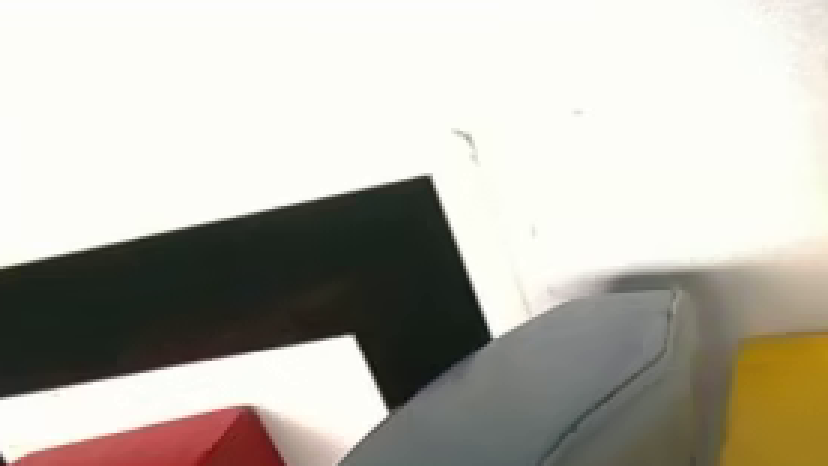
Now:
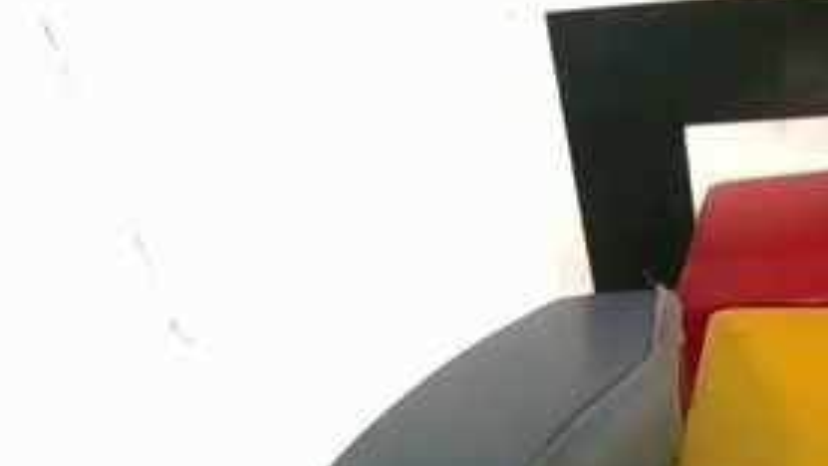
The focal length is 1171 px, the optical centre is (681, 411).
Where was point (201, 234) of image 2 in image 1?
out of view
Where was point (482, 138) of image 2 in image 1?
out of view
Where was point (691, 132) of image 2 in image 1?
out of view
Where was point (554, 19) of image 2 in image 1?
out of view
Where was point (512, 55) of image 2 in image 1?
out of view
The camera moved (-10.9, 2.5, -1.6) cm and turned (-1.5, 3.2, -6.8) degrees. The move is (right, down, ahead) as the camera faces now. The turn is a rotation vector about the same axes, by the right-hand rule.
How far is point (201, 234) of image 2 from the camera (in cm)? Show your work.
Same point in image 1: out of view, so can't triangulate
Depth ≈ 19.6 cm
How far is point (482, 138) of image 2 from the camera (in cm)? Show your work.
Same point in image 1: out of view, so can't triangulate
Depth ≈ 17.9 cm
